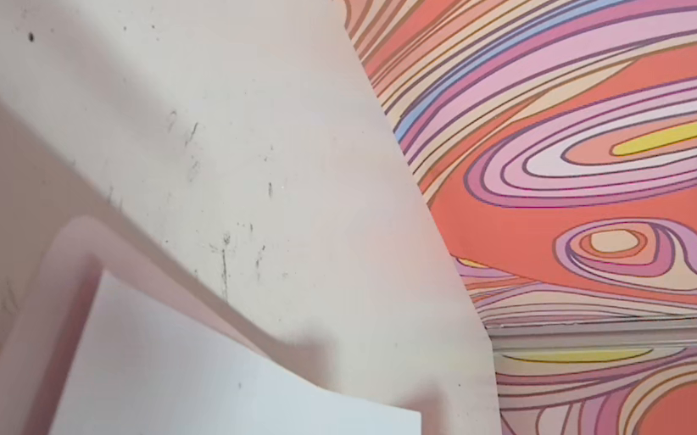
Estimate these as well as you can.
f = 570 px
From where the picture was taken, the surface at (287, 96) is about 0.263m away.
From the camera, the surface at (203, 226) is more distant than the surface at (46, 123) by 0.060m.
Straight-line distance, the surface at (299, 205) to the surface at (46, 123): 0.151m.
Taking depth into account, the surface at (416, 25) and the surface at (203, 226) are 0.306m apart.
